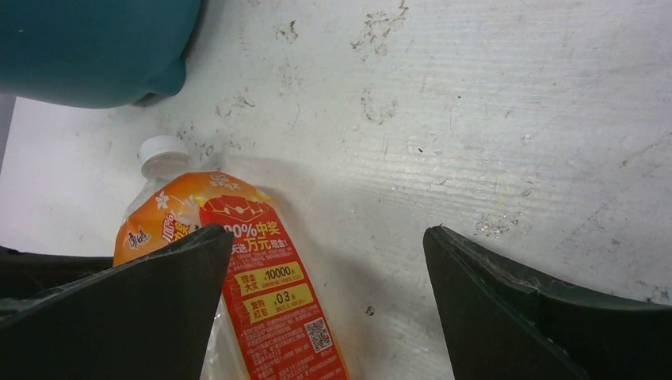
The approach-axis offset between the TCP and the teal bin located at (92, 51) is 13.5 cm.
In the photo, the teal bin located at (92, 51) is found to the left of the gripper.
